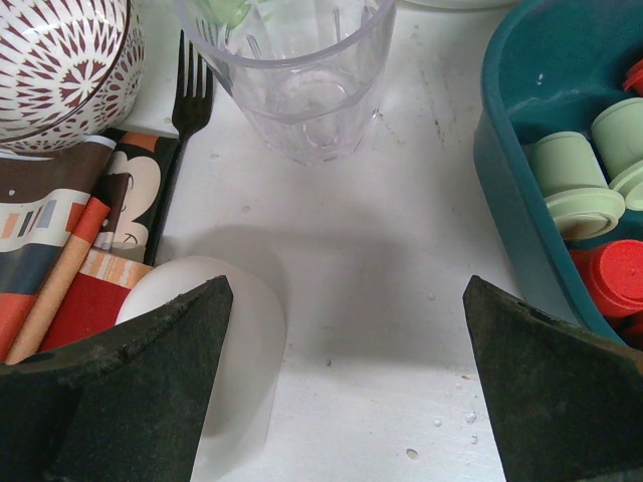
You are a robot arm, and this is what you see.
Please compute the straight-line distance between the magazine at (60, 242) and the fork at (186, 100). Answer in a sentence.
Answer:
The fork at (186, 100) lies at a distance from the magazine at (60, 242) of about 10.8 cm.
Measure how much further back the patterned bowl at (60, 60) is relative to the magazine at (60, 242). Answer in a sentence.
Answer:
Depth-wise, the patterned bowl at (60, 60) exceeds the magazine at (60, 242) by 5.5 cm.
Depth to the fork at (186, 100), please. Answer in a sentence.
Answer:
The fork at (186, 100) sits 23.5 cm from the camera.
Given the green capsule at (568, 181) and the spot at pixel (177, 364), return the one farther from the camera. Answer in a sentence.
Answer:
In this photo, of the green capsule at (568, 181) and the spot at pixel (177, 364), the more distant one is the green capsule at (568, 181).
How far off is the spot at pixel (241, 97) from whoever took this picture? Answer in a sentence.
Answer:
The spot at pixel (241, 97) has a depth from the camera of 16.2 cm.
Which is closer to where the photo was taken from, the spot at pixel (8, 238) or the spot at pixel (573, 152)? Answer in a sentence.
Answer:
In this photo, of the spot at pixel (8, 238) and the spot at pixel (573, 152), the one closer to the camera is the spot at pixel (573, 152).
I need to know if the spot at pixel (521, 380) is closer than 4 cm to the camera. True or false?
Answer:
false
